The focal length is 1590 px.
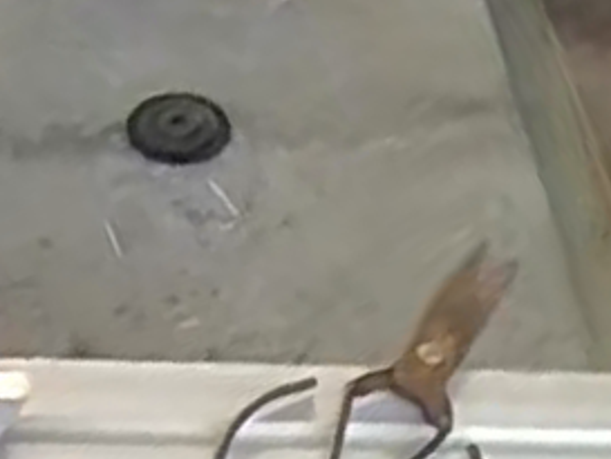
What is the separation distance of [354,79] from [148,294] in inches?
14.67

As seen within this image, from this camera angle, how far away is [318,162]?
164.2 cm

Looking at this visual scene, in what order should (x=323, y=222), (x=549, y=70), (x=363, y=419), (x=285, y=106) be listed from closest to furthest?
(x=363, y=419) → (x=549, y=70) → (x=323, y=222) → (x=285, y=106)

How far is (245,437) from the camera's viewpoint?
61.9cm

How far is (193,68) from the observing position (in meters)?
1.750

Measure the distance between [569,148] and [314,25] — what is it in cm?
84.8

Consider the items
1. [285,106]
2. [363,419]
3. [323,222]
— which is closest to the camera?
[363,419]

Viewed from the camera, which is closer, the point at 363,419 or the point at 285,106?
the point at 363,419

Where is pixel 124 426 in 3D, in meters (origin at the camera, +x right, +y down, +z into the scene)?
(-0.069, 0.075, 0.606)

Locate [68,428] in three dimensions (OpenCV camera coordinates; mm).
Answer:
(-90, 76, 601)

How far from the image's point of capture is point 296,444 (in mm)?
615

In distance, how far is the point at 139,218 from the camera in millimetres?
1478

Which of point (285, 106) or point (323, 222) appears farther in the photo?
point (285, 106)

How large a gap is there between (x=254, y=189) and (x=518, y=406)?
87.4cm

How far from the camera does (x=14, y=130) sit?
1.506 m

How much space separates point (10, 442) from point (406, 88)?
1.107 m

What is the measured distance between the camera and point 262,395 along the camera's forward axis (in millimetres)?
628

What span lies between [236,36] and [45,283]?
18.73 inches

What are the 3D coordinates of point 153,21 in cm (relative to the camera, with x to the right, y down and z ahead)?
(-17.3, -23.7, 180.8)

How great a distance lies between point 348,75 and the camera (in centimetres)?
170.8

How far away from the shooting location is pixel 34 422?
59.8cm

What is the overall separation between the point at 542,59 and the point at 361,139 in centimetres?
64.5
